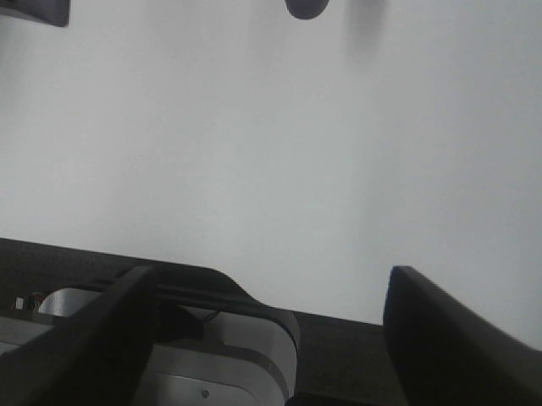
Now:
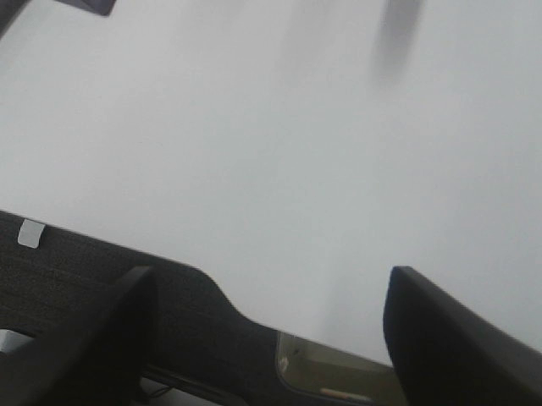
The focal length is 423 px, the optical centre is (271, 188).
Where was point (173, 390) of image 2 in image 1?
[221, 313]
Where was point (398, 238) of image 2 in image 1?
[389, 217]
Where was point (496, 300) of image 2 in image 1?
[483, 262]
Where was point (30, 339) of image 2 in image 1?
[89, 291]
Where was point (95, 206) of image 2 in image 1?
[110, 226]
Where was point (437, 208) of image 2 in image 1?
[424, 183]
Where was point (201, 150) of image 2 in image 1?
[192, 158]
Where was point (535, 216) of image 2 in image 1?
[520, 177]
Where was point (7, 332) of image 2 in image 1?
[67, 291]
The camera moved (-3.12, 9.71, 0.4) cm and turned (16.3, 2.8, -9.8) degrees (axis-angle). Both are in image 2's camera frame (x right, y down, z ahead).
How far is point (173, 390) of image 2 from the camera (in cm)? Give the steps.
In image 1: (221, 313)
Lens distortion: small
Without the rotation = (221, 313) rotated by (-16.3, -2.8, 9.8) degrees = (157, 447)
Parallax in y = 447 − 390 = 57 px
Pixels from centre = 447 − 188 = 259 px
Depth = (focal length × move down − pixels from centre × move ahead) / parallax = (423 × 9.71 − 259 × 0.4) / 57 = (4107.33 − 103.6) / 57 = 4003.73 / 57 = 70.2 cm
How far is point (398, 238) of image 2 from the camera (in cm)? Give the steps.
In image 1: (389, 217)
Lens distortion: small
Without the rotation = (389, 217) rotated by (-16.3, -2.8, 9.8) degrees = (357, 362)
Parallax in y = 362 − 238 = 124 px
Pixels from centre = 362 − 188 = 174 px
Depth = (focal length × move down − pixels from centre × move ahead) / parallax = (423 × 9.71 − 174 × 0.4) / 124 = (4107.33 − 69.6) / 124 = 4037.73 / 124 = 32.6 cm
